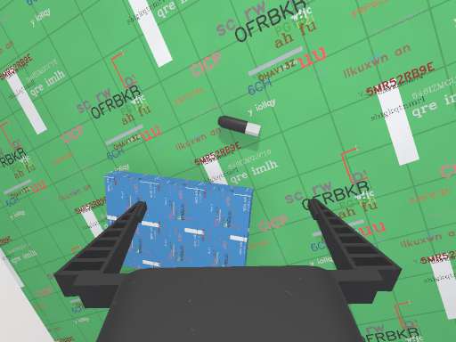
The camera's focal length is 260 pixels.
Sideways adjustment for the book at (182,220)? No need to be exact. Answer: left by 0.05 meters
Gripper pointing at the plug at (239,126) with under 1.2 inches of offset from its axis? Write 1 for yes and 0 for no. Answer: 1
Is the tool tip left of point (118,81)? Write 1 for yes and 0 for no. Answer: 0
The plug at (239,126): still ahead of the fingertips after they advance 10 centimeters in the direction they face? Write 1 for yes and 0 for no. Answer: 1
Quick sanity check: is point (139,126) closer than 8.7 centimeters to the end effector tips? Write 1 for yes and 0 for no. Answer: 0
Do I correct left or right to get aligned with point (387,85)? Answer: right
